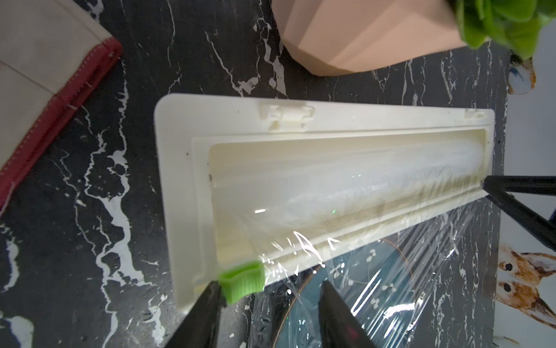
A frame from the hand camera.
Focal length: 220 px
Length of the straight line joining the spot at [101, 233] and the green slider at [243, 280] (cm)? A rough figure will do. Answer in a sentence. From the spot at [101, 233] to the green slider at [243, 280] it is 11 cm.
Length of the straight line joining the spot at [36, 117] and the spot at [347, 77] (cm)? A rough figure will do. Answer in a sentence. From the spot at [36, 117] to the spot at [347, 77] it is 25 cm.
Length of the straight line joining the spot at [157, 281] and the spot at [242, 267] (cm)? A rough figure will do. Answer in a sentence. From the spot at [157, 281] to the spot at [242, 267] it is 10 cm.
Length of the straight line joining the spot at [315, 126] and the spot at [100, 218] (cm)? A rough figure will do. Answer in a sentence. From the spot at [315, 126] to the spot at [100, 218] it is 15 cm.
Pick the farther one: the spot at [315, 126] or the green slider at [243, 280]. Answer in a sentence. Of the spot at [315, 126] and the green slider at [243, 280], the one sitting further away is the spot at [315, 126].
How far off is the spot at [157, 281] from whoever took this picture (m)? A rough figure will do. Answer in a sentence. Relative to the camera, the spot at [157, 281] sits at a depth of 0.16 m.
